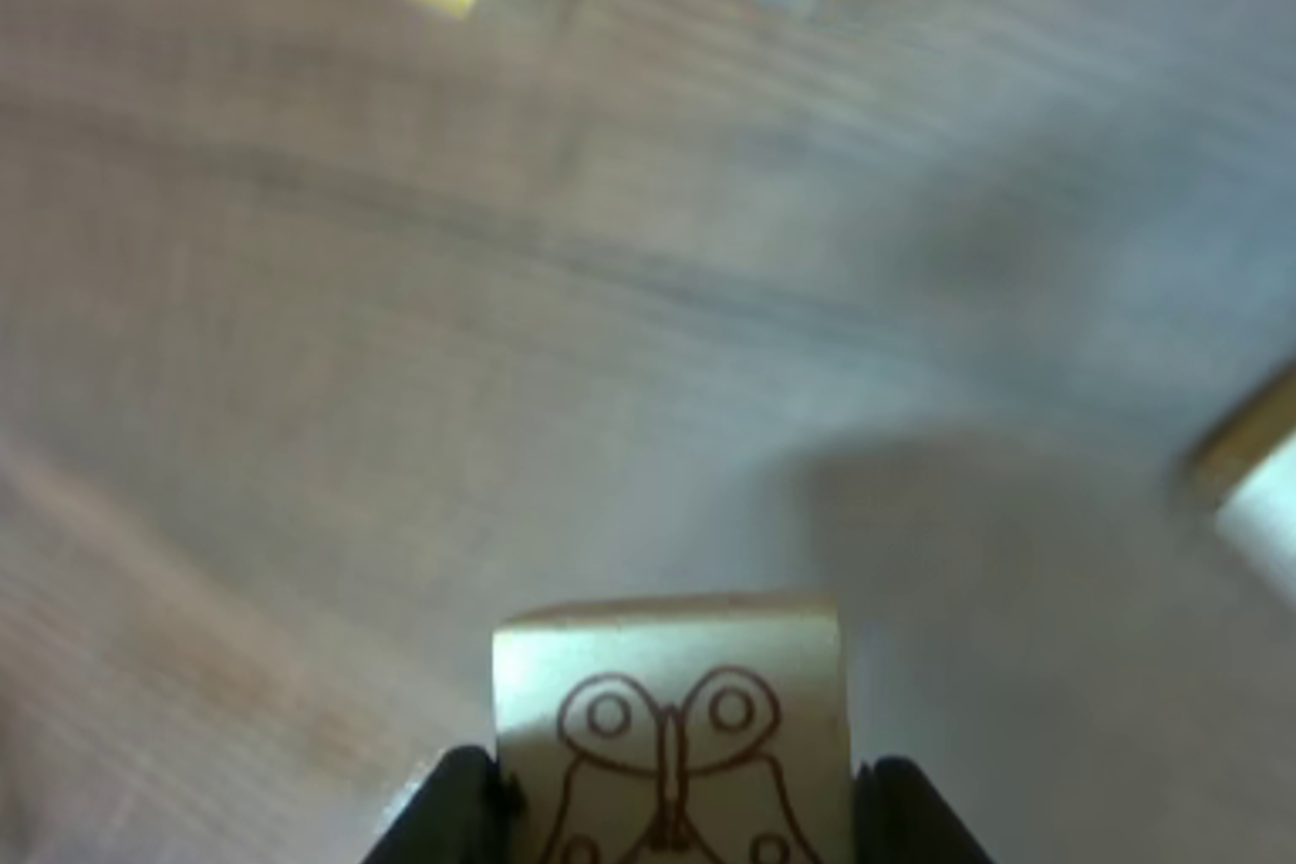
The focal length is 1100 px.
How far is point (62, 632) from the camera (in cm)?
23.1
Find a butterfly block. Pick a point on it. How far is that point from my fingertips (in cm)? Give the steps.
Where the fingertips would meet: pixel (717, 812), depth ≈ 9.5 cm
Butterfly block: pixel (673, 720), depth ≈ 8.9 cm
Forward = object depth - fingertip depth = 8.9 - 9.5 = -0.6 cm
Right of the fingertips ≈ -0.4 cm
Down from the fingertips ≈ -1.0 cm
Total distance = sqrt(forward^2 + right^2 + down^2) = sqrt((-0.6)^2 + (-0.4)^2 + (-1.0)^2) = 1.2 cm
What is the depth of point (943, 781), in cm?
18.8
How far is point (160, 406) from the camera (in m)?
0.221
